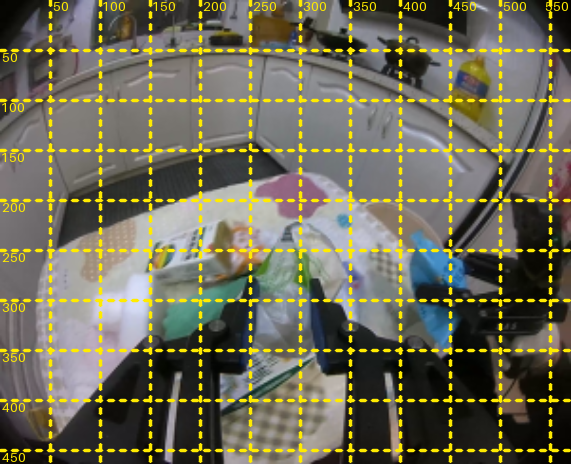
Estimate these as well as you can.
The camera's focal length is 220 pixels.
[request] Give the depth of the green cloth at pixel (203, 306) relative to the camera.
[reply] 19.0 cm
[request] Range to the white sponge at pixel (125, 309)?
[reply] 15.0 cm
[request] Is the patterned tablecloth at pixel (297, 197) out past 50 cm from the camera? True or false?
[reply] false
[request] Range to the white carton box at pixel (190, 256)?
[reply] 20.6 cm
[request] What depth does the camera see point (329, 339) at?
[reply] 7.4 cm
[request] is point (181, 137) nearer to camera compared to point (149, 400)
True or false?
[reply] false
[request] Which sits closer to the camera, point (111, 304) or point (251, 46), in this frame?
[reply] point (111, 304)
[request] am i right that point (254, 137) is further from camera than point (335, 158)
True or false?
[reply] true
